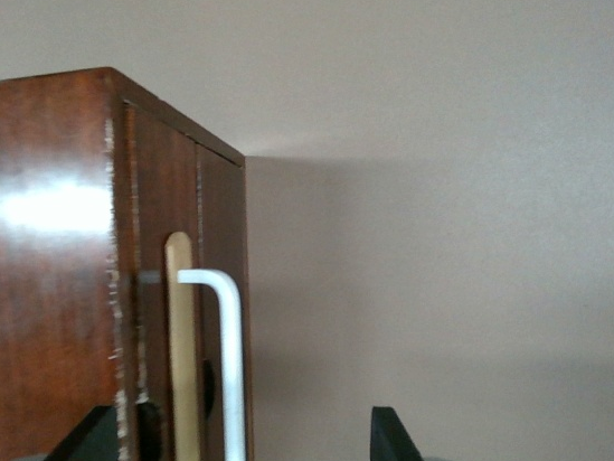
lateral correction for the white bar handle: Left.
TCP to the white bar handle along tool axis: 7 centimeters.
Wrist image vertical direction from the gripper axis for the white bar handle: Up.
